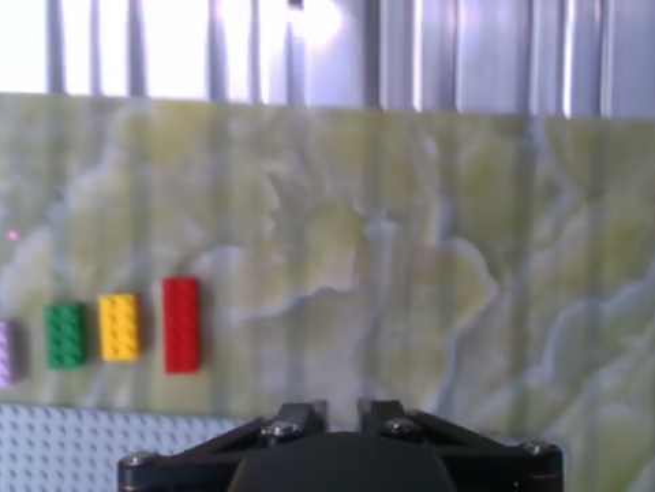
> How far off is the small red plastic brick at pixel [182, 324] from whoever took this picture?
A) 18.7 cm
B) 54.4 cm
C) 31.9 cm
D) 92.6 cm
C) 31.9 cm
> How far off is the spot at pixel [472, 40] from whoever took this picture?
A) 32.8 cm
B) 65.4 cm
A) 32.8 cm
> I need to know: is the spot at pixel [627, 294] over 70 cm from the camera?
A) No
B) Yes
A) No
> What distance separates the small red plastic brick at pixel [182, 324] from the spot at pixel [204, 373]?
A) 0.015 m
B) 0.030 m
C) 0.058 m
B) 0.030 m
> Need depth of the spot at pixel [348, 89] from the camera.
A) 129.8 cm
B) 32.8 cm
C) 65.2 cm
B) 32.8 cm
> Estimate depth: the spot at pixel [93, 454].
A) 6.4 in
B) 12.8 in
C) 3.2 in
B) 12.8 in
